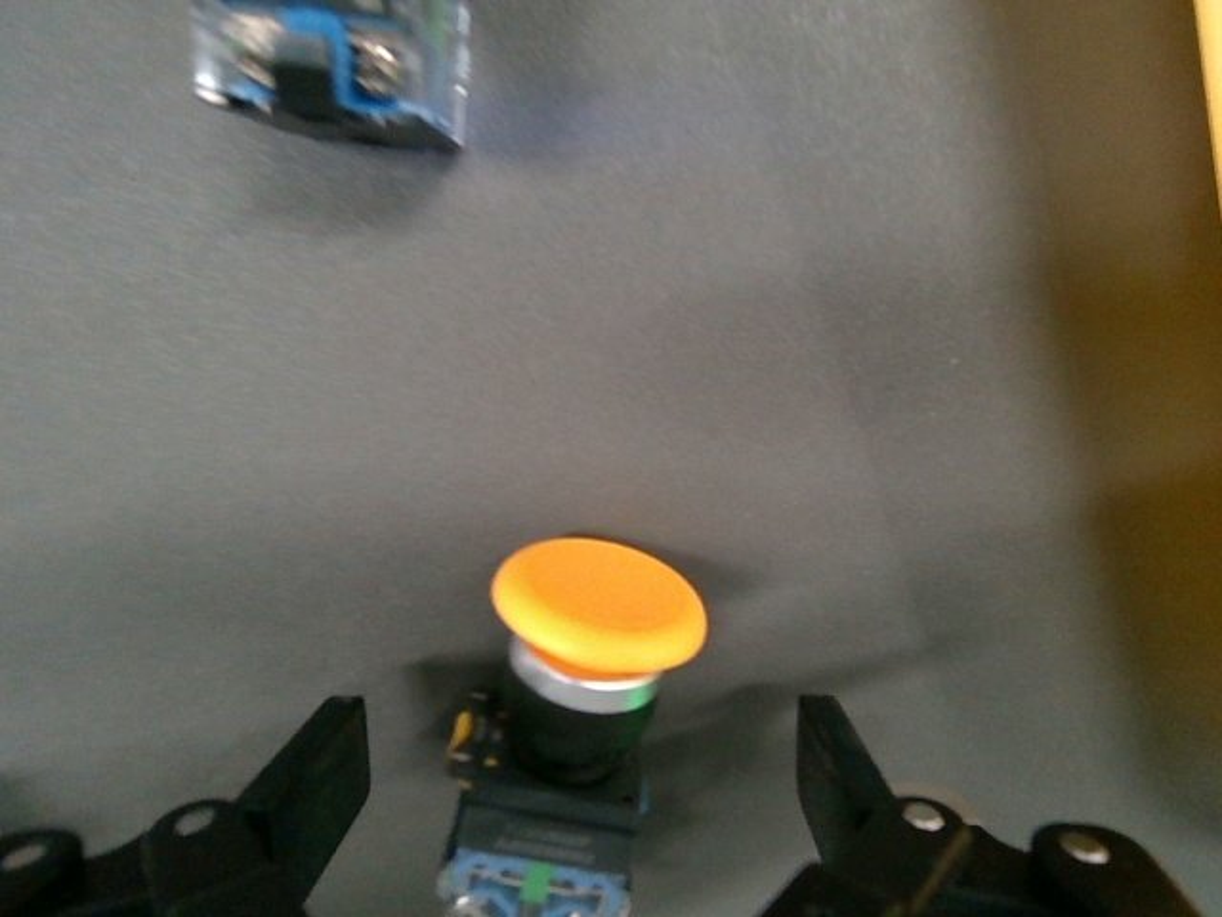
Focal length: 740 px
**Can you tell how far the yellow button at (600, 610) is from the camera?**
13.0 centimeters

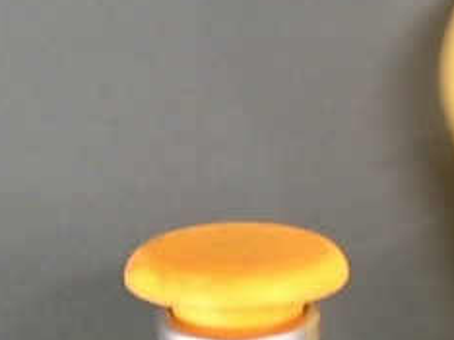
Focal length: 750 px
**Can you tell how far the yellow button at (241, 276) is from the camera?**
12.8 centimeters

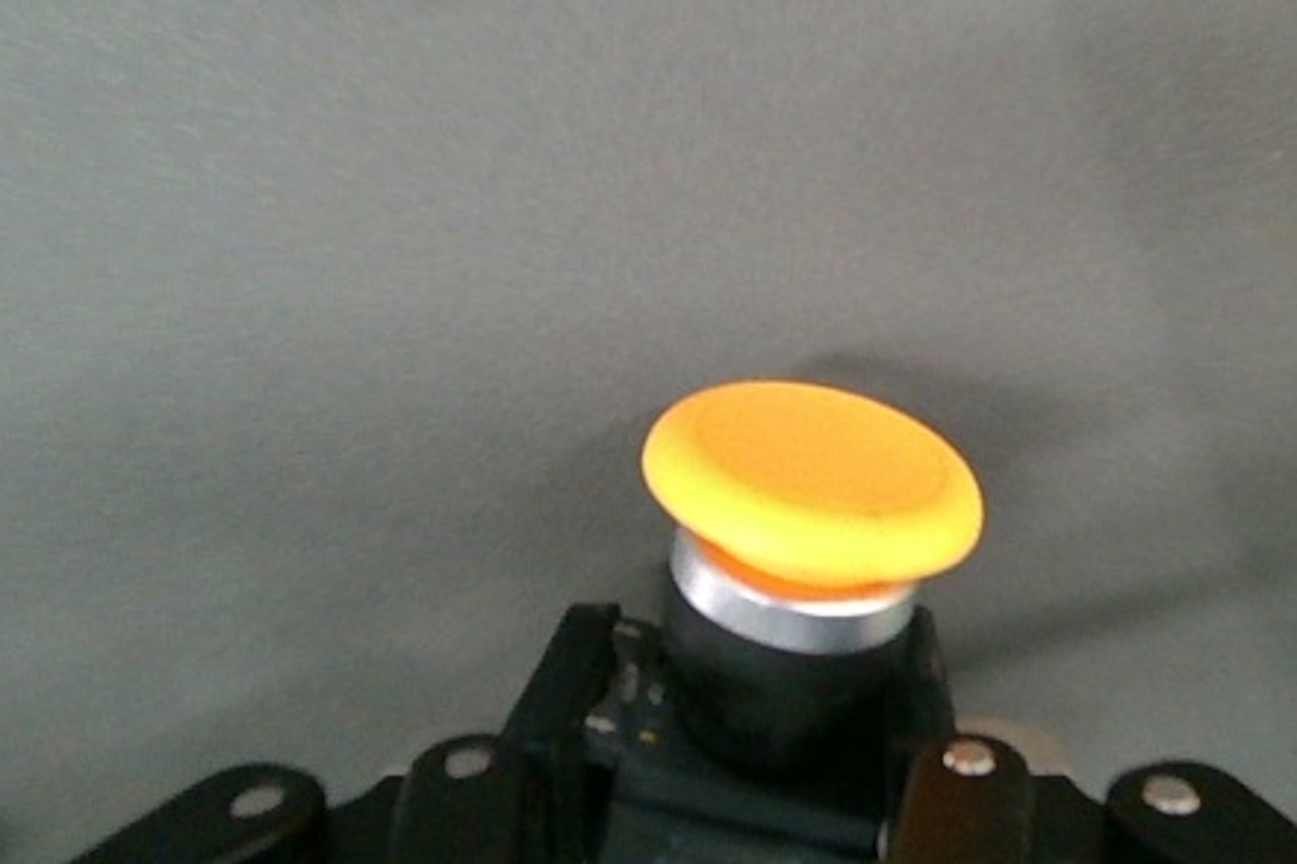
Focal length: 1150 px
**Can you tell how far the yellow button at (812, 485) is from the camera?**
13.5 centimeters

